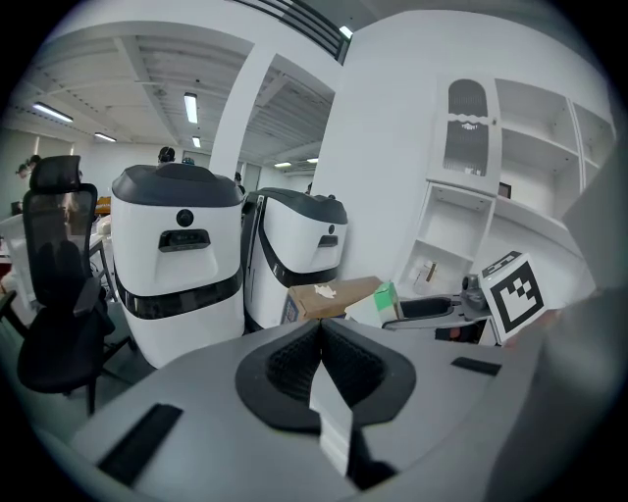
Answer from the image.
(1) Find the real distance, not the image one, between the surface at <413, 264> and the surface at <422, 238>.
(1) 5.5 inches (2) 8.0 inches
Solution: 2
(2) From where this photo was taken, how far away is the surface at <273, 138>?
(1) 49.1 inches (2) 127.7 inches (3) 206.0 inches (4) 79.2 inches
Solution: 2
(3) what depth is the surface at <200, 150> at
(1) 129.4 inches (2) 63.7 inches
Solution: 1
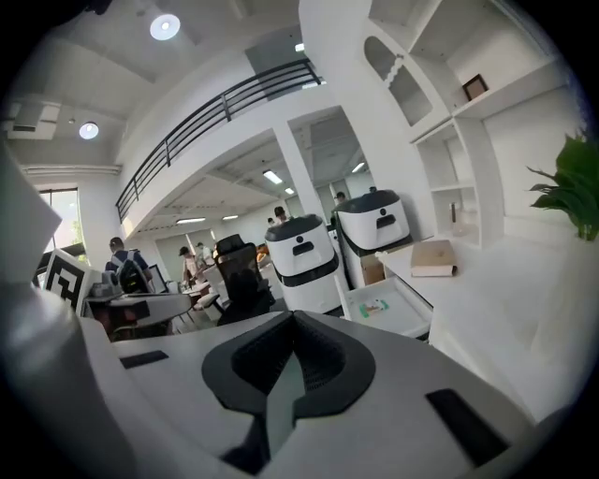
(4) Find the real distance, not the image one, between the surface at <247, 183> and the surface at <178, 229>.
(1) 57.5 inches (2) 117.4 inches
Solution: 2
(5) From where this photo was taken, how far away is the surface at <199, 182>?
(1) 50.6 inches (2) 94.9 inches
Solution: 2
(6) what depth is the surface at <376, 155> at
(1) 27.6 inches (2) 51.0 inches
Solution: 2
